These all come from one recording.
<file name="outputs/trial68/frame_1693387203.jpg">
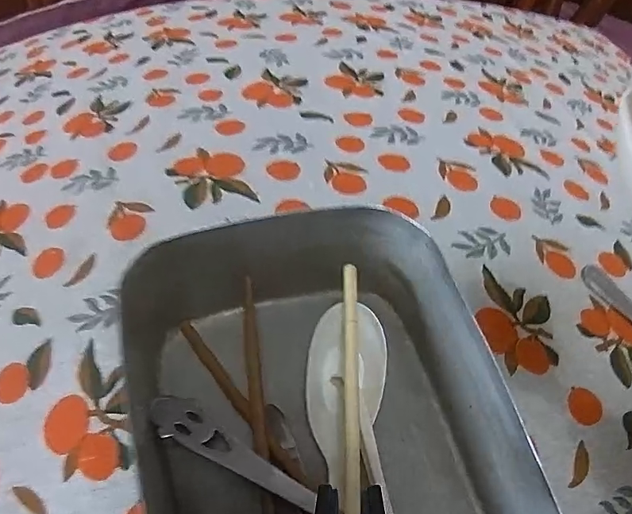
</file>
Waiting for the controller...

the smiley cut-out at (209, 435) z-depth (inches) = 6.6
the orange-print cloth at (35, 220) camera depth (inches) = 10.6
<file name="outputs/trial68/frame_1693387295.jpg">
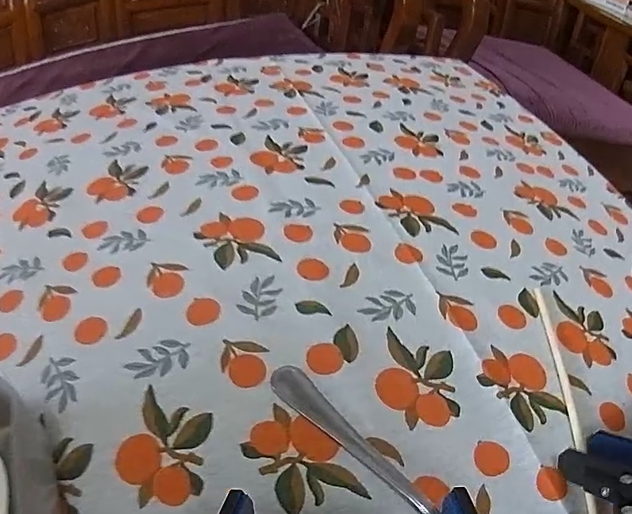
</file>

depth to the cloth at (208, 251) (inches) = 12.8
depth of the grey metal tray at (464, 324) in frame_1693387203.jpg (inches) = 6.8
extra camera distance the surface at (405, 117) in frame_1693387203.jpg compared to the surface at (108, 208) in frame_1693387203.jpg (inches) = 3.2
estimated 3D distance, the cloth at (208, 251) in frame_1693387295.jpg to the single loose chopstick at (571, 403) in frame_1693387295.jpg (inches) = 9.9
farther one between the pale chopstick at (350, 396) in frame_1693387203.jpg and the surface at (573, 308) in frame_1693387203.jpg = surface at (573, 308) in frame_1693387203.jpg
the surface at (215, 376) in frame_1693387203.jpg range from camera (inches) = 8.0
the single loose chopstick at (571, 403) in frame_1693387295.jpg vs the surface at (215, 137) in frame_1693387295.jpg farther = surface at (215, 137) in frame_1693387295.jpg
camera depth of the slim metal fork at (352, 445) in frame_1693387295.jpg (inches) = 8.9
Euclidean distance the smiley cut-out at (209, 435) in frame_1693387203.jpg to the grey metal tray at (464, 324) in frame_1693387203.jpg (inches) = 4.0
